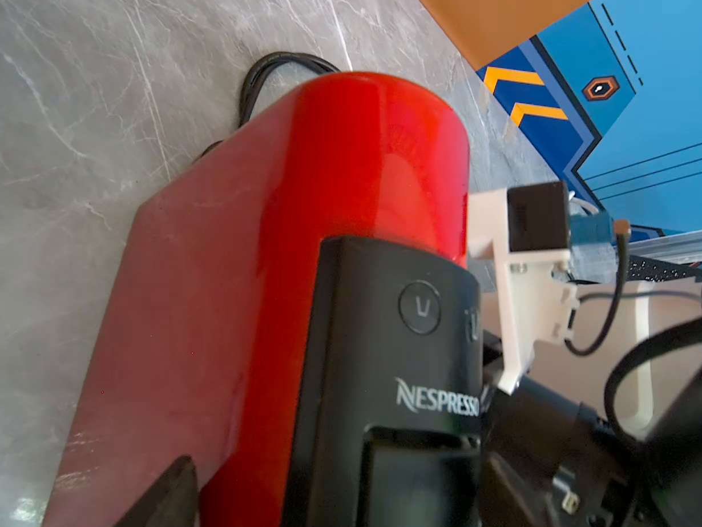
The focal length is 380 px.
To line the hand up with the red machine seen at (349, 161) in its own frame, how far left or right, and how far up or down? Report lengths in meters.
Right: 0.003 m, up: 0.063 m
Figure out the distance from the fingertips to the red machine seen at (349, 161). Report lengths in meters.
Roughly 0.076 m
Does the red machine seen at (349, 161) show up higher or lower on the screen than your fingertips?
Higher
